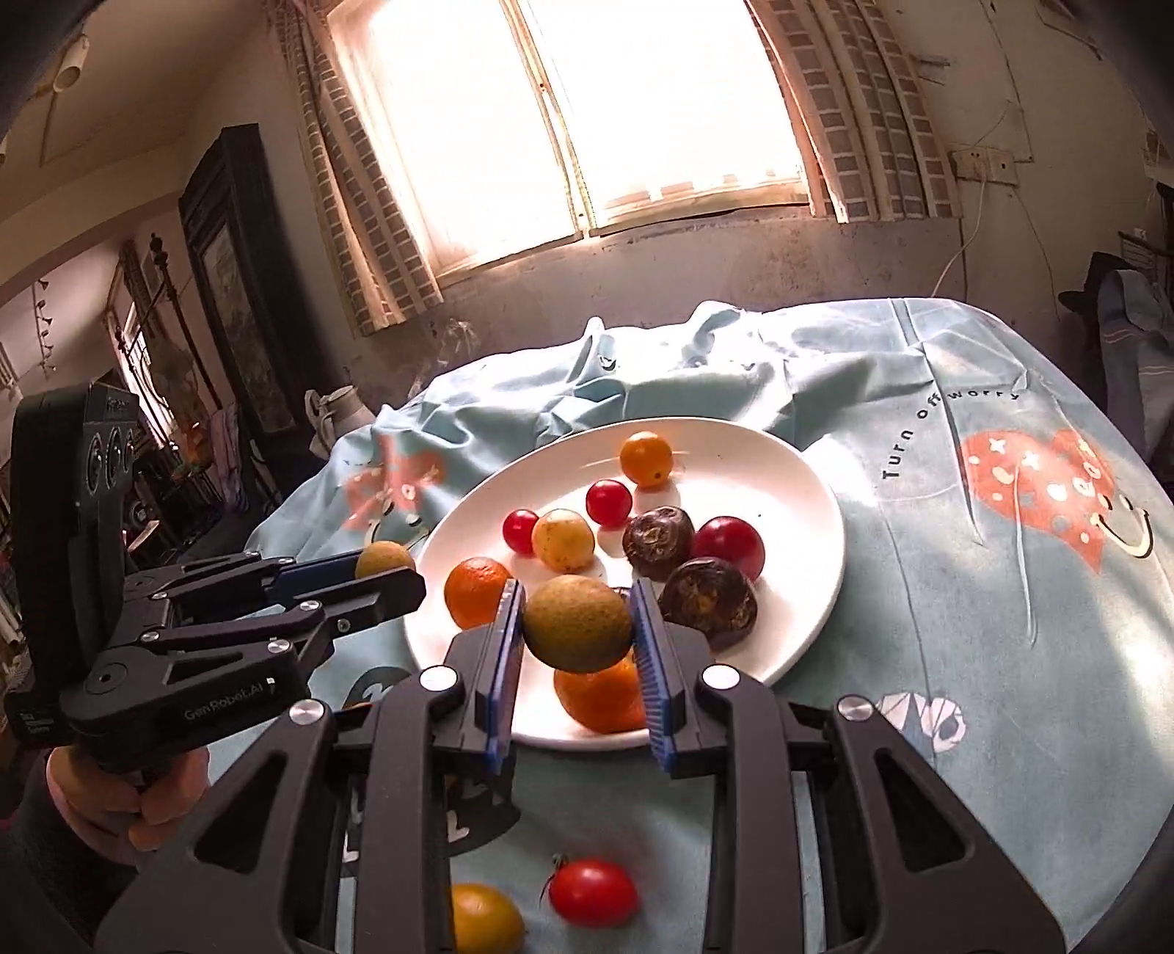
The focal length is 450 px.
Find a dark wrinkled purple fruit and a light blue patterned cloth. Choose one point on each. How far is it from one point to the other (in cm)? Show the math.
Dark wrinkled purple fruit: pixel (658, 538), depth ≈ 24.4 cm
Light blue patterned cloth: pixel (939, 419), depth ≈ 25.2 cm
Offset in the image plane ≈ 23.3 cm
Depth offset = 25.2 - 24.4 = 0.8 cm
Total distance = √(offset in the image plane² + depth offset²) = √(23.3² + 0.8²) = 23.3 cm
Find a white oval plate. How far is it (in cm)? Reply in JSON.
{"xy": [727, 468], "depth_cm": 29.9}
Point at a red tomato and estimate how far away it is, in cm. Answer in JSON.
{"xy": [727, 538], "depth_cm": 21.1}
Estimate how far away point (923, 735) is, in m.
0.12
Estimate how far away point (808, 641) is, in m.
0.16
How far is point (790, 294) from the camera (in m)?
0.91
